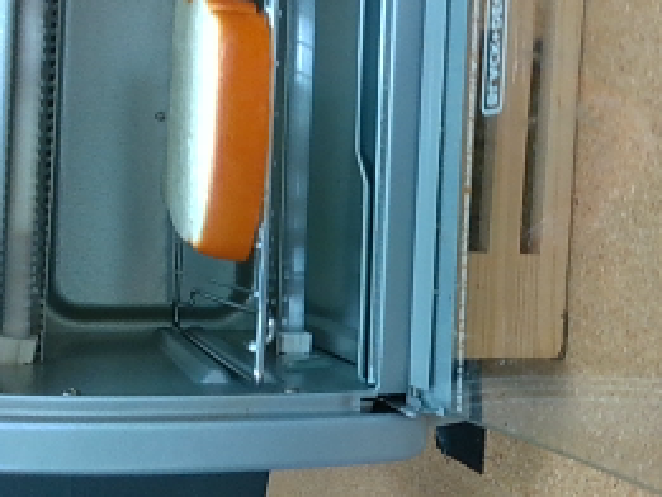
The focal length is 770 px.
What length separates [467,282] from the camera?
287 mm

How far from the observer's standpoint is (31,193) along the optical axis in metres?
0.36

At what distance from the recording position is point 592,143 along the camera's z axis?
317 millimetres

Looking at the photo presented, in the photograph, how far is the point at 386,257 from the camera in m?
0.31

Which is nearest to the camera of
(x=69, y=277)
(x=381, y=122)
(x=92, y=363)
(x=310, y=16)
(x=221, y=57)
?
(x=221, y=57)

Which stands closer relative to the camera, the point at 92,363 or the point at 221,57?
the point at 221,57

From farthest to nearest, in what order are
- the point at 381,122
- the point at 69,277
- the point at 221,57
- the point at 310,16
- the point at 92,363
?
the point at 69,277 → the point at 310,16 → the point at 92,363 → the point at 381,122 → the point at 221,57

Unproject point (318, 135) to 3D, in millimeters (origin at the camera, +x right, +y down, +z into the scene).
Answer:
(-7, -58, 400)

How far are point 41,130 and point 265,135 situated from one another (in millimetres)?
139

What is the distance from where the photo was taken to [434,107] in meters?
0.30

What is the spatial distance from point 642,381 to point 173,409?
6.77 inches

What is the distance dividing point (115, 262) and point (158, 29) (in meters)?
0.15

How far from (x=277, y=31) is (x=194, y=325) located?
10.04 inches

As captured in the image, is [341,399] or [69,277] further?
[69,277]

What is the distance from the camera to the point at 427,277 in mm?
299

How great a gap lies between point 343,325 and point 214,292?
151 mm

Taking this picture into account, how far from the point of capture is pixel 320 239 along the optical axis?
0.40m

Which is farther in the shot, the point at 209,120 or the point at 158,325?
the point at 158,325

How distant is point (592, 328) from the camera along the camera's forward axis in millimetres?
313

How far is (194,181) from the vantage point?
0.30 meters

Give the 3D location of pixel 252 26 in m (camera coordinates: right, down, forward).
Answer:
(-0.028, -0.080, 0.282)

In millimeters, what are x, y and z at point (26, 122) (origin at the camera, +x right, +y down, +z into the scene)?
(-136, -56, 356)

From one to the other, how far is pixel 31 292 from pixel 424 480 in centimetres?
24.0
